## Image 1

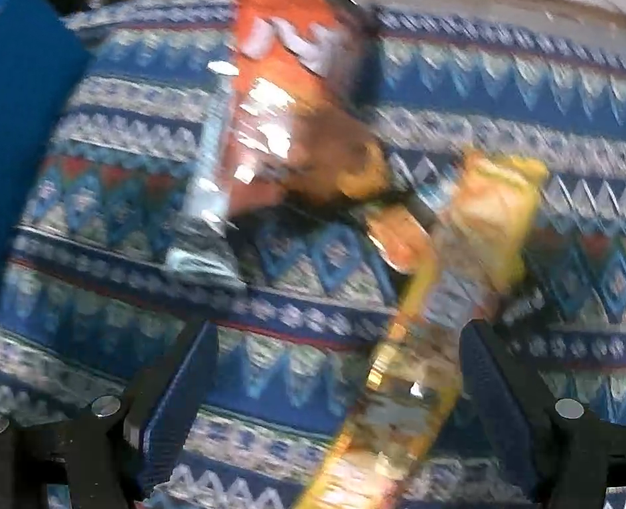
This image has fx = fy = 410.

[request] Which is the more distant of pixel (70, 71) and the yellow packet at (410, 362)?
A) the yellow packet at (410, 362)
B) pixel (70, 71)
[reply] B) pixel (70, 71)
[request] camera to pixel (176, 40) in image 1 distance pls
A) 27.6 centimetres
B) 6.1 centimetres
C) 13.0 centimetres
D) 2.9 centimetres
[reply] A) 27.6 centimetres
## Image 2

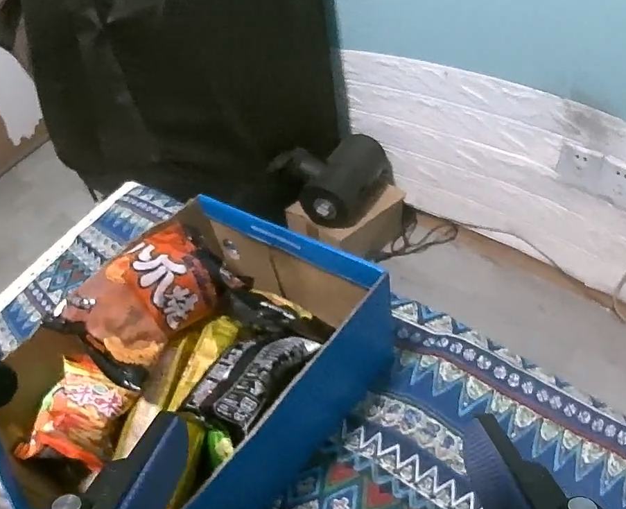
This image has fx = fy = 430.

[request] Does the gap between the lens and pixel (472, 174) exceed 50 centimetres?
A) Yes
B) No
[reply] A) Yes
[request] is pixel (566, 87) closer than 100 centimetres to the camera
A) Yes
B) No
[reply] A) Yes
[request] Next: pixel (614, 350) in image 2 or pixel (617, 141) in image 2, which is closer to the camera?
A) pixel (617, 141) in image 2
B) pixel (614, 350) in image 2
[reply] A) pixel (617, 141) in image 2
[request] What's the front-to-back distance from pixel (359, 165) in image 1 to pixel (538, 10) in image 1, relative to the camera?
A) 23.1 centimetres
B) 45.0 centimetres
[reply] B) 45.0 centimetres
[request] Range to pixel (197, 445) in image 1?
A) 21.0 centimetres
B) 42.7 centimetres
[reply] A) 21.0 centimetres
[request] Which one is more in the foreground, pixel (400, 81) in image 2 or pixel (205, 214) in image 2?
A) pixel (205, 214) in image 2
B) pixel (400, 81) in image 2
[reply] A) pixel (205, 214) in image 2
